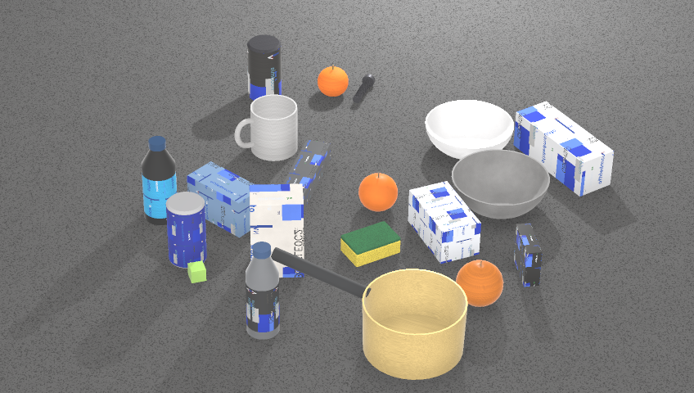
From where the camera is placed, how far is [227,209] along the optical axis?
3247 millimetres

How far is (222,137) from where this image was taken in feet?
11.56

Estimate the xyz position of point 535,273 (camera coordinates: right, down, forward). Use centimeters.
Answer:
(32.1, 13.0, 314.4)

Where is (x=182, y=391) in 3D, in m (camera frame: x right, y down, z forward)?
(-0.260, 0.310, 2.930)

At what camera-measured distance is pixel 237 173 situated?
3.42m

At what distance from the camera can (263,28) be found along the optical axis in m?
3.86

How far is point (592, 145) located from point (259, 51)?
668 mm

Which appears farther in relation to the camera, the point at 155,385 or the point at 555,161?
the point at 555,161

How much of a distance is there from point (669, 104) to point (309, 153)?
74.4 cm

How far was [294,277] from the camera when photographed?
10.404ft

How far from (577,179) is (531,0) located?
718 mm

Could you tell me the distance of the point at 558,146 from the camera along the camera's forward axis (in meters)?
3.38

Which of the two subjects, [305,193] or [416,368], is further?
[305,193]

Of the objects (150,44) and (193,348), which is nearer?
(193,348)

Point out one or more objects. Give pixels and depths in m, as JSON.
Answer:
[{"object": "box", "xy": [309, 167], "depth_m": 3.379}, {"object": "bowl", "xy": [500, 182], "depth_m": 3.390}]

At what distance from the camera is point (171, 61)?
374.4 centimetres

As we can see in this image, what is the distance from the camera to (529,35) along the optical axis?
3846 millimetres

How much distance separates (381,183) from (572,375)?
53.9cm
